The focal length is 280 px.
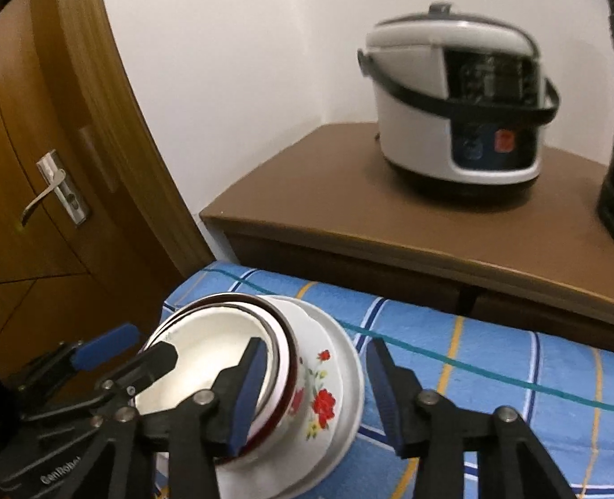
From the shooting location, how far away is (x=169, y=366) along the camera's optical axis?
0.435 feet

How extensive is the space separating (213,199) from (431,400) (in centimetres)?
41.4

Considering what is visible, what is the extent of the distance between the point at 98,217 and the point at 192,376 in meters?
0.426

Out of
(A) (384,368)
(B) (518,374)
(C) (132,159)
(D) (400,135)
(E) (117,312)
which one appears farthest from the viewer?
(E) (117,312)

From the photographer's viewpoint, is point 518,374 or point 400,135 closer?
point 518,374

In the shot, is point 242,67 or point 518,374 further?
point 242,67

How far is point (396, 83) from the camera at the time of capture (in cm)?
21.1

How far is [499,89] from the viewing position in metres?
0.165

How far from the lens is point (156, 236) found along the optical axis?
33.8 centimetres

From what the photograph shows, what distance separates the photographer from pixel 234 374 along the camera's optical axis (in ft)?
0.290

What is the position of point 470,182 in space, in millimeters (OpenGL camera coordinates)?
(155, 68, -225)

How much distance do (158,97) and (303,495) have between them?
45.0 centimetres

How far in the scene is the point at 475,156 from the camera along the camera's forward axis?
0.692 feet

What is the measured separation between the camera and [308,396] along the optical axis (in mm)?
167

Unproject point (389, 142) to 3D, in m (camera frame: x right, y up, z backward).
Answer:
(0.092, 0.123, -0.285)

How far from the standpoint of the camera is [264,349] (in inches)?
4.54

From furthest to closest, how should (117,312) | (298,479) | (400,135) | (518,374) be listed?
(117,312), (400,135), (518,374), (298,479)

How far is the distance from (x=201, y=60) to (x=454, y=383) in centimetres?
50.0

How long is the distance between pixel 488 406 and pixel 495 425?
136mm

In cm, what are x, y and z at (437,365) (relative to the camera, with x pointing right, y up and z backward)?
(10.4, -9.0, -18.5)

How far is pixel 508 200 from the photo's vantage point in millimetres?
253

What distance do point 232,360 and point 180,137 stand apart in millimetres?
312

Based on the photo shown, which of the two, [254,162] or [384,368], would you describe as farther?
[254,162]
